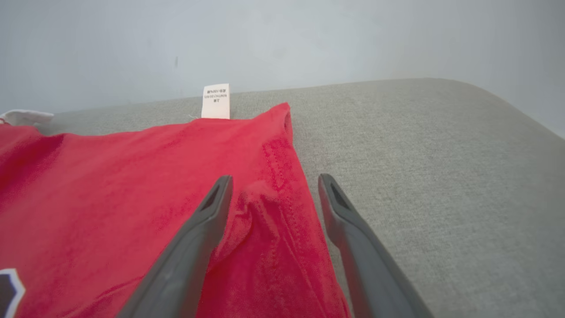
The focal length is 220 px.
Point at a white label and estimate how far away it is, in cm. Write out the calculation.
Pixel: (216, 92)
Endpoints: (202, 101), (229, 101)
Span in pixels = 229 - 202 = 27 px
Physical span ~ 2.4 cm
Distance from the camera = focal length * physical span / span in pixels = 220 * 2.4 / 27 = 19.6 cm
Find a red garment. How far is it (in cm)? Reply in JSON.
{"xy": [136, 188], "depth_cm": 14.4}
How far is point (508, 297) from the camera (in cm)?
9.3
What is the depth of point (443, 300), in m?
0.093
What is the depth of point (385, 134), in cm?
18.2
